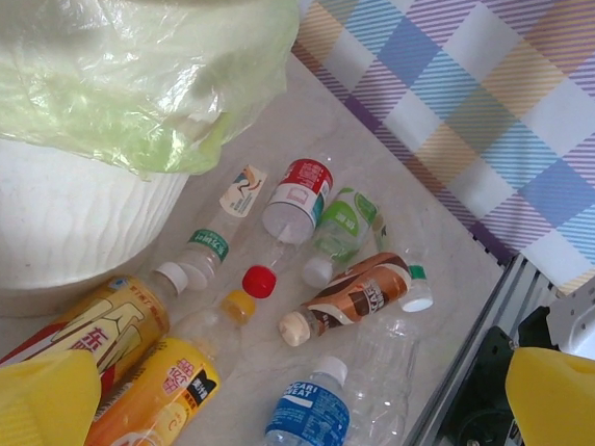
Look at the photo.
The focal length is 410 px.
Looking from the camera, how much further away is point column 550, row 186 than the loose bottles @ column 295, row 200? 8.0 in
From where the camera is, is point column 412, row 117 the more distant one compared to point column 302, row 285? yes
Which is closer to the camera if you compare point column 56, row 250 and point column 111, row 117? point column 111, row 117
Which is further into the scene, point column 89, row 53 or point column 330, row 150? point column 330, row 150
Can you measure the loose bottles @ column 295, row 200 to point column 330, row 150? 8.7 in
